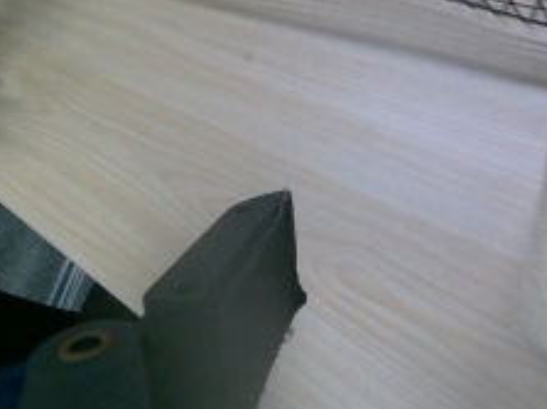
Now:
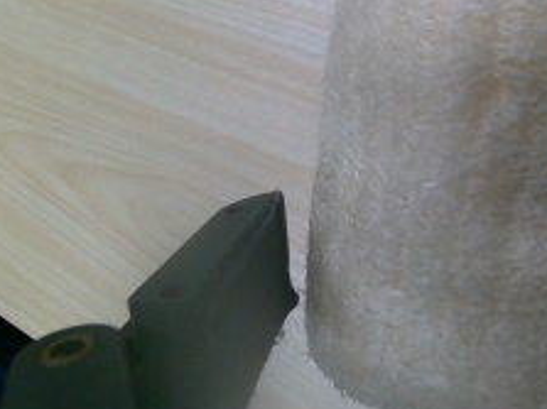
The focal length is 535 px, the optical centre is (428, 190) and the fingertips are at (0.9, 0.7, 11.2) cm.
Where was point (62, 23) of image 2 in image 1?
[283, 124]
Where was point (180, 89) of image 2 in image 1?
[372, 178]
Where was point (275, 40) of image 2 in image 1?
[458, 151]
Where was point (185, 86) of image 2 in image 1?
[377, 176]
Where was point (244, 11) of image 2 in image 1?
[436, 129]
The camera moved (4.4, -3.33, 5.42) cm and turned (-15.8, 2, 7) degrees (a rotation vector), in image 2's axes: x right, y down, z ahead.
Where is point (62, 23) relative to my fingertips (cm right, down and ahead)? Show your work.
Same point in image 1: (283, 124)
Lens distortion: small
With the camera's turn undone = (283, 124) rotated by (15.8, -2, -7) degrees = (234, -15)
Parallax in x = 234 - 62 = 172 px
Pixels from centre = 234 - 428 = -194 px
Depth = (focal length * move right - pixels from centre * move ahead) / parallax = (535 * 4.4 - (-194) * 5.42) / 172 = (2354 - (-1051.48)) / 172 = 3405.48 / 172 = 19.8 cm
Right of the camera ≈ -13.7 cm
Down from the camera ≈ -6.3 cm
Offset = (right, down, depth) - fingertips = (-13.7, -6.3, 19.8) - (0.9, 0.7, 11.2) = (-14.6, -7.0, 8.6) cm
Between the fingers? no
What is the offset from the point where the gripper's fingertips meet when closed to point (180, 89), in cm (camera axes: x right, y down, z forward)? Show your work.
Same point in image 1: (372, 178)
Lens distortion: small
With the camera's turn undone = (372, 178) rotated by (15.8, -2, -7) degrees = (340, 34)
Parallax in x = 340 - 180 = 160 px
Pixels from centre = 340 - 428 = -88 px
Depth = (focal length * move right - pixels from centre * move ahead) / parallax = (535 * 4.4 - (-88) * 5.42) / 160 = (2354 - (-476.96)) / 160 = 2830.96 / 160 = 17.7 cm
Right of the camera = (x - centre x) * depth / focal length = (180 - 428) * 17.7 / 535 = -8.2 cm
Down from the camera = (y - centre y) * depth / focal length = (89 - 190) * 17.7 / 535 = -3.3 cm
Offset = (right, down, depth) - fingertips = (-8.2, -3.3, 17.7) - (0.9, 0.7, 11.2) = (-9.1, -4.0, 6.5) cm
Between the fingers? no
